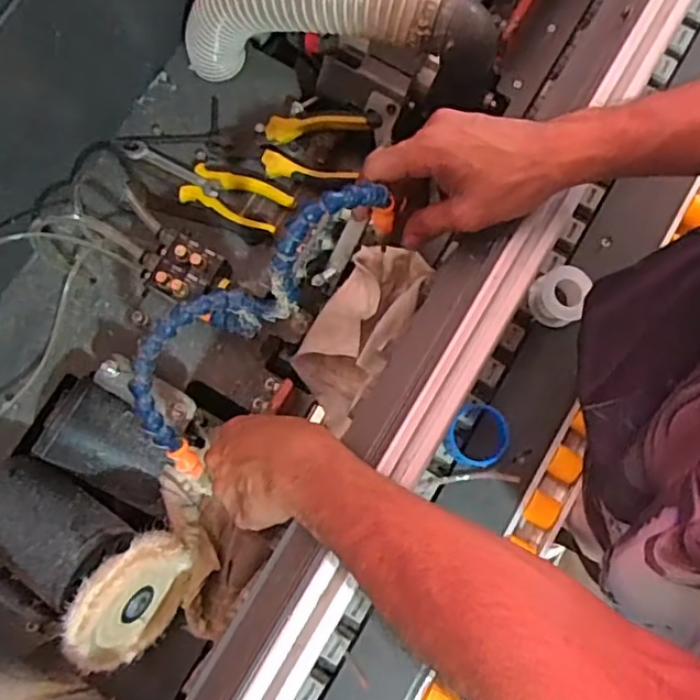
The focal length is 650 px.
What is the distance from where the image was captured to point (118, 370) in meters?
0.535

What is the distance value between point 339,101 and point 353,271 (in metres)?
0.188

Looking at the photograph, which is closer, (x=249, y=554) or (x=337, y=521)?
(x=337, y=521)

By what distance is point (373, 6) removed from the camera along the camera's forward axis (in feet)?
1.674

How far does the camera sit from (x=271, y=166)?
1.941 ft

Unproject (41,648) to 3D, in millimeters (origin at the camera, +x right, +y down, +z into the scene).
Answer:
(-223, 216, 470)

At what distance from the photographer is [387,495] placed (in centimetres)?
35.8

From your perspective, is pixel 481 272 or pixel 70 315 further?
pixel 70 315

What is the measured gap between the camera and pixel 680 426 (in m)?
0.330

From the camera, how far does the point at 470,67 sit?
544mm

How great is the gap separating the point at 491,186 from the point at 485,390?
0.212 metres

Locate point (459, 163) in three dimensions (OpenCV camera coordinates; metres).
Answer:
(0.071, -0.122, 0.424)

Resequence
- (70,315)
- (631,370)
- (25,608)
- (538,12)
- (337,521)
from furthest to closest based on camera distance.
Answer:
(538,12), (70,315), (25,608), (631,370), (337,521)

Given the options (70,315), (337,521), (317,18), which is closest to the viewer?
(337,521)

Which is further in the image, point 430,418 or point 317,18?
point 317,18

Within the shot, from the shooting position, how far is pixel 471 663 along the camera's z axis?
27.4 cm

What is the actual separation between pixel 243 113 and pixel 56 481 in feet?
1.225

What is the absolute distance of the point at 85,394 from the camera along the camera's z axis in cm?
52.6

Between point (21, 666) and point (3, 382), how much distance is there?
24.4cm

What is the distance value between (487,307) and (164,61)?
0.412 meters

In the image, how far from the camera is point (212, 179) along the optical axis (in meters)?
0.593

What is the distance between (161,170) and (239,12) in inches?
6.01

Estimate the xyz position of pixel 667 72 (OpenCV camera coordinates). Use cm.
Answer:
(30.6, -26.8, 62.6)
